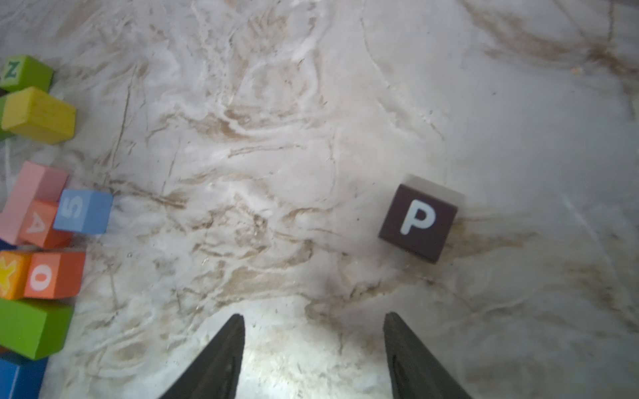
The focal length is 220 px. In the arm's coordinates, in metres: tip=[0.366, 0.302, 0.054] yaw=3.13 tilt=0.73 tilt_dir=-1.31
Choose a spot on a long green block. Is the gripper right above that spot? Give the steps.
Long green block: at (50, 318)
Where the gripper would land: (330, 307)
Offset right in the picture ≈ -0.194 m
Offset up in the picture ≈ -0.014 m
Picture right, in the arm's axes = (cos(yaw), sin(yaw)) = (cos(3.13), sin(3.13)) = (-1.000, 0.012)
Picture up, in the arm's axes = (-sin(yaw), cos(yaw)) = (-0.012, -1.000)
Move = offset right · picture right + offset up · picture up = -0.194 · (-1.000, 0.012) + (-0.014) · (-0.012, -1.000) = (0.194, 0.012) m
New position = tip + move = (0.366, 0.302) + (0.194, 0.012) = (0.560, 0.314) m
Distance to move = √(0.194² + 0.012²) = 0.194 m
Lined up (within 0.02 m)? 0.194 ≥ 0.02, so no
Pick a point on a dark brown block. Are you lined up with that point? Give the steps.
Dark brown block: at (416, 227)
Where the gripper would land: (330, 307)
Offset right in the picture ≈ 0.047 m
Offset up in the picture ≈ 0.041 m
Picture right, in the arm's axes = (cos(yaw), sin(yaw)) = (cos(3.13), sin(3.13)) = (-1.000, 0.012)
Picture up, in the arm's axes = (-sin(yaw), cos(yaw)) = (-0.012, -1.000)
Move = offset right · picture right + offset up · picture up = 0.047 · (-1.000, 0.012) + 0.041 · (-0.012, -1.000) = (-0.047, -0.040) m
New position = tip + move = (0.366, 0.302) + (-0.047, -0.040) = (0.319, 0.262) m
Distance to move = √((-0.047)² + (-0.040)²) = 0.062 m
Lined up (within 0.02 m)? 0.062 ≥ 0.02, so no
